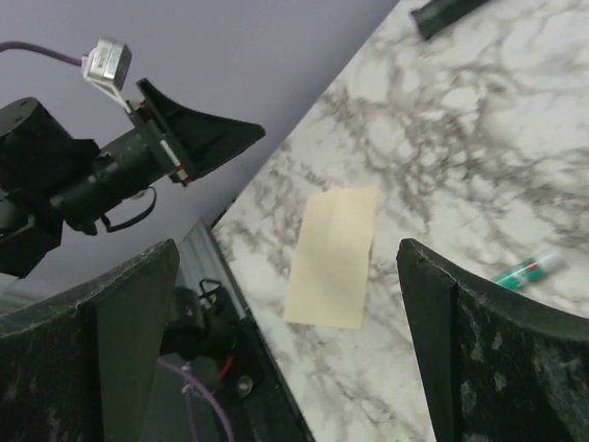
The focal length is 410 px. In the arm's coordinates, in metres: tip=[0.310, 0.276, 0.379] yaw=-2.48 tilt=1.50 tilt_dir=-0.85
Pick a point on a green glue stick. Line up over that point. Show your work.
Green glue stick: at (547, 261)
Where the gripper would land: (530, 385)
Gap right in the image ≈ 0.052 m
Gap up in the image ≈ 0.106 m
Image right, in the arm's axes = (cos(yaw), sin(yaw)) = (cos(-2.48), sin(-2.48)) = (-0.789, -0.614)
Image up, in the arm's axes = (-sin(yaw), cos(yaw)) = (0.614, -0.789)
Move = gap right × image right + gap up × image up = 0.052 × (-0.789, -0.614) + 0.106 × (0.614, -0.789) = (0.024, -0.116) m
Goal = tip + move = (0.310, 0.276) + (0.024, -0.116) = (0.334, 0.160) m
Length of the move = √(0.024² + (-0.116)²) = 0.118 m
Lined up before moving (within 0.02 m)? 0.118 ≥ 0.02, so no
